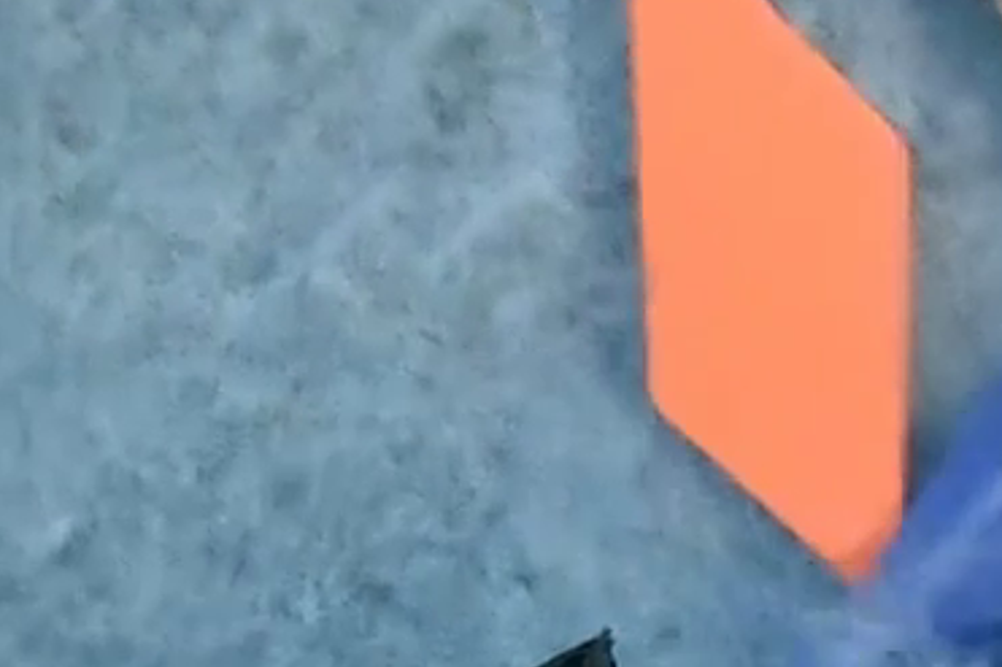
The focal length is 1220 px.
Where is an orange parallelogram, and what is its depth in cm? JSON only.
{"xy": [773, 179], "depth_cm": 11.5}
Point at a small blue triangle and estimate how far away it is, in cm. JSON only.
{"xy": [970, 571], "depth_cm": 12.0}
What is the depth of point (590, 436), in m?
0.132
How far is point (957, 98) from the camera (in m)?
0.118
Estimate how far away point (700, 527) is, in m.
0.134
